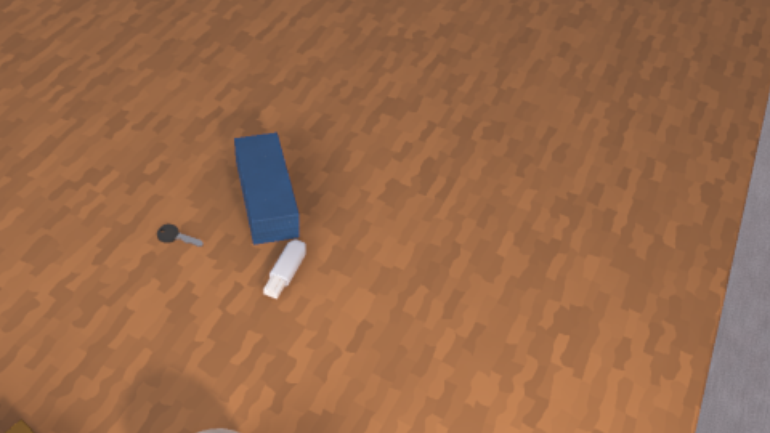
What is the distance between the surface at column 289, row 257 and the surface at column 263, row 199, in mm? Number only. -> 54
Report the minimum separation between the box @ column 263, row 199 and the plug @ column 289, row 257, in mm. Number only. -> 7
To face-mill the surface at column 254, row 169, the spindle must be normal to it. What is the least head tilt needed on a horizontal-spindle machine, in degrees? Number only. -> 90
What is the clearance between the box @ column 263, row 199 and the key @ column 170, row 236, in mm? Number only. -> 41
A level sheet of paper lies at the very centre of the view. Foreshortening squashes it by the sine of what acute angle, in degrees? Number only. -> 50
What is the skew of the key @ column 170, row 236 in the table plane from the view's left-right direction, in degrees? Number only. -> 27
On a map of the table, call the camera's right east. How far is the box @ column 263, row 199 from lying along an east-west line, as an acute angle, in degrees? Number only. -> 74
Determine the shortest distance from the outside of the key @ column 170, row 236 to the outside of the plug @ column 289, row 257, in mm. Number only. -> 67
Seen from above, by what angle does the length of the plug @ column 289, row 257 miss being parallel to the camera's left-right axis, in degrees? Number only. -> 69
